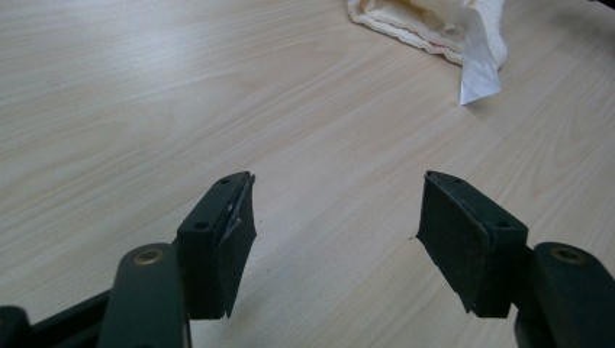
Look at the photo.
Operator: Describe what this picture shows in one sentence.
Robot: A gripper's two black jaws are open above a light wood-grain surface, with a cream cloth that has a white tag lying near the top edge.
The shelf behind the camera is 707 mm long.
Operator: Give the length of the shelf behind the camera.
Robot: 707 mm
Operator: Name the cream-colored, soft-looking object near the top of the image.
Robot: It looks like a folded cloth or towel.
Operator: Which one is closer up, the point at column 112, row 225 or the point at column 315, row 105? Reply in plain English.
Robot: Of the point at column 112, row 225 and the point at column 315, row 105, the camera is closer to the point at column 112, row 225.
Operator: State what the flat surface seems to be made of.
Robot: Wood or wood-look laminate
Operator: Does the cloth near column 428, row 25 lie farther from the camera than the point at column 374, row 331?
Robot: Yes.
